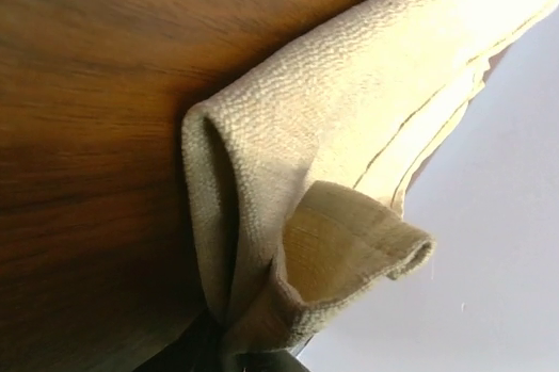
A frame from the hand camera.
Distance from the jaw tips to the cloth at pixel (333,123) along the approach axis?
~1.8 centimetres
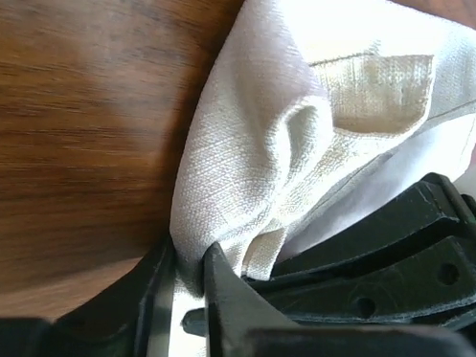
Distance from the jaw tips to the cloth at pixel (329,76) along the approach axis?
~3.5 centimetres
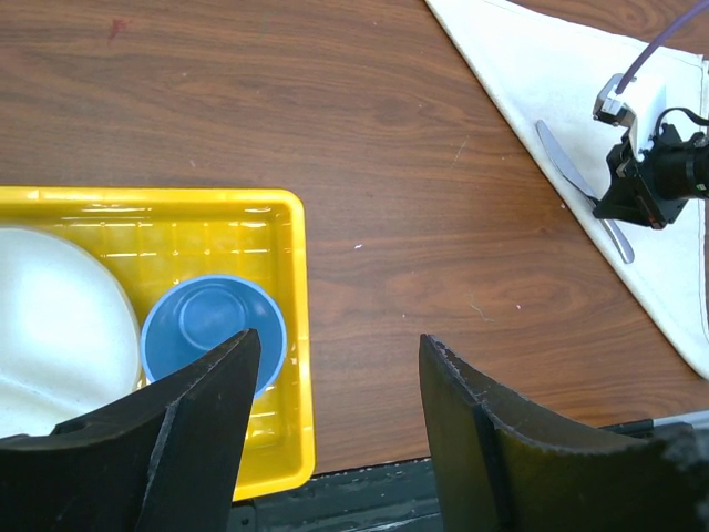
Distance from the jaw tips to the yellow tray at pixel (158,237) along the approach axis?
~18.9 centimetres
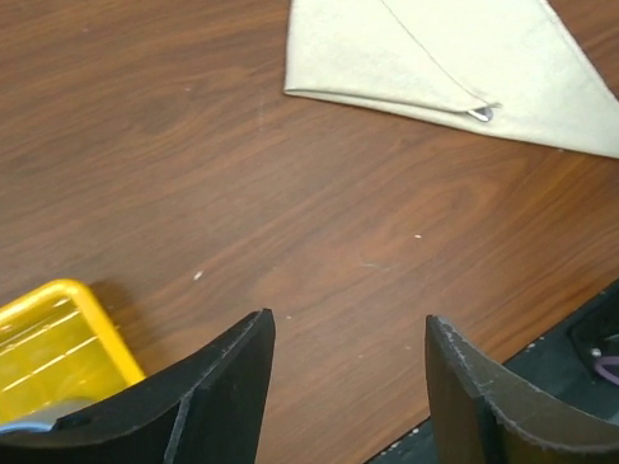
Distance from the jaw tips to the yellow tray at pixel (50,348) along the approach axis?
~11.7 centimetres
